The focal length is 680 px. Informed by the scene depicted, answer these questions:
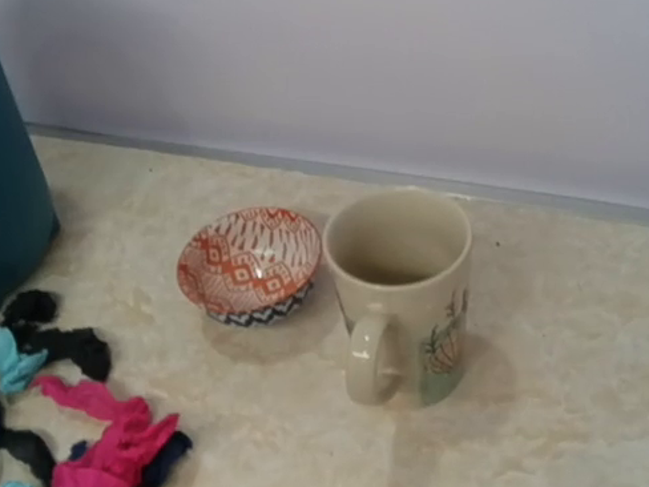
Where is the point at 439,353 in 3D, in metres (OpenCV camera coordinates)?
(0.074, 0.071, 0.431)

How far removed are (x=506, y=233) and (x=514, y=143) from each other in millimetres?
89

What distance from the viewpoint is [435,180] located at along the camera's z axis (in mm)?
670

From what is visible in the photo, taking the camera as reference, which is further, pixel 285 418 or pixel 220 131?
pixel 220 131

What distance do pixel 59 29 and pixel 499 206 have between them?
0.534 meters

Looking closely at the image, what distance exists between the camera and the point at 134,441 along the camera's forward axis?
1.409 feet

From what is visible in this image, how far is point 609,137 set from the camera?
570mm

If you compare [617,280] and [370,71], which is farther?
[370,71]

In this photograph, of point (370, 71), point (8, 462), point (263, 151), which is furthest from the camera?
point (263, 151)

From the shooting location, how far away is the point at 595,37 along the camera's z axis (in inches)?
20.24

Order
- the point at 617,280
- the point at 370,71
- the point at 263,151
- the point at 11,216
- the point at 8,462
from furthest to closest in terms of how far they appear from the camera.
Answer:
1. the point at 263,151
2. the point at 370,71
3. the point at 11,216
4. the point at 617,280
5. the point at 8,462

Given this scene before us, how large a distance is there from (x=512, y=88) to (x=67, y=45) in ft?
1.684

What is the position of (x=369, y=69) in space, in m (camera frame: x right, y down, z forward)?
(0.042, -0.163, 0.623)

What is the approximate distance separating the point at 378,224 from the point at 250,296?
16.6 cm

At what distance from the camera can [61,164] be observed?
0.784 m

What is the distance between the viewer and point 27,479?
47.4cm

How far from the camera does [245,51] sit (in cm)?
66.4

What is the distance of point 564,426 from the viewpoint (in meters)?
0.447

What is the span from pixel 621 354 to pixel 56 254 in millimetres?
530

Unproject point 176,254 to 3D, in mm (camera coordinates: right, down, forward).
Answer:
(-140, 11, 634)

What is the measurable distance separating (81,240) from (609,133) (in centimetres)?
52.0

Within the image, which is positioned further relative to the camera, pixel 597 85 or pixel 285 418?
pixel 597 85

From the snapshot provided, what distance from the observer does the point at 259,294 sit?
0.568 meters
